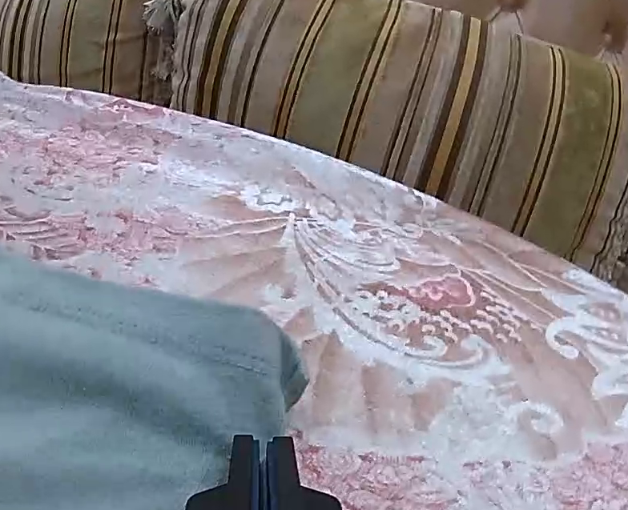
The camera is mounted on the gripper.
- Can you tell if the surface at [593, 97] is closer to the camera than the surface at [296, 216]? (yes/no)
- no
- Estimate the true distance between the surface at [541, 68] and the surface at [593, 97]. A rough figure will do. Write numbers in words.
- two inches
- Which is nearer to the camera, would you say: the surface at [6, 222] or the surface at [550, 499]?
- the surface at [550, 499]
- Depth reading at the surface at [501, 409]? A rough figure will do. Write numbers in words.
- six inches
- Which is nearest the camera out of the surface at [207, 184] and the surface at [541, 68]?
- the surface at [207, 184]
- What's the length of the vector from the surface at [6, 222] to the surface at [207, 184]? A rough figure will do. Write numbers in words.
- four inches
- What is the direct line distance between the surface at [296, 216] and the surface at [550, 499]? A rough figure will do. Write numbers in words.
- six inches
